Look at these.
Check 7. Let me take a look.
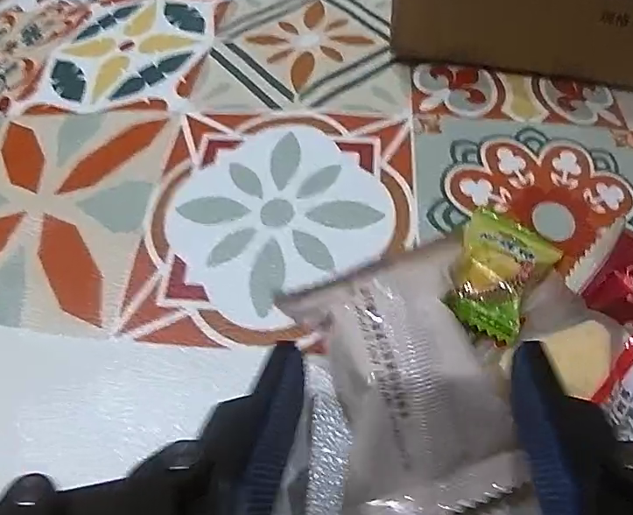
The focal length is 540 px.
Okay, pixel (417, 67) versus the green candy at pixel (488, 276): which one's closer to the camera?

The green candy at pixel (488, 276).

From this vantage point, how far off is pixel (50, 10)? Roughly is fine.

269 millimetres.

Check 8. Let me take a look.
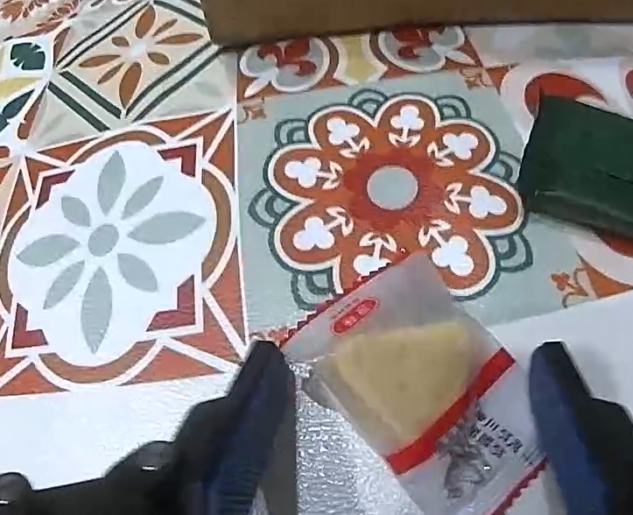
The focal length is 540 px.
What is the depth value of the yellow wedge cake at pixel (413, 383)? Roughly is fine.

115 millimetres.

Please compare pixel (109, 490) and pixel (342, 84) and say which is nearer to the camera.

Pixel (109, 490).

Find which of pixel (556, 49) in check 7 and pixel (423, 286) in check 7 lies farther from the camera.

Pixel (556, 49) in check 7.

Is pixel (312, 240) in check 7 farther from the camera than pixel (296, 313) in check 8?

Yes.

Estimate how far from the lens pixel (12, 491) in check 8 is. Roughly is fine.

73 millimetres.

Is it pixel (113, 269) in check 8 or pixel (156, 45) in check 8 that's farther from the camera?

Pixel (156, 45) in check 8.

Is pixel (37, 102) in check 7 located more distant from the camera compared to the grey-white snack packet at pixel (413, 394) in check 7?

Yes.

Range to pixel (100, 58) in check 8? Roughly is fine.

215 millimetres.

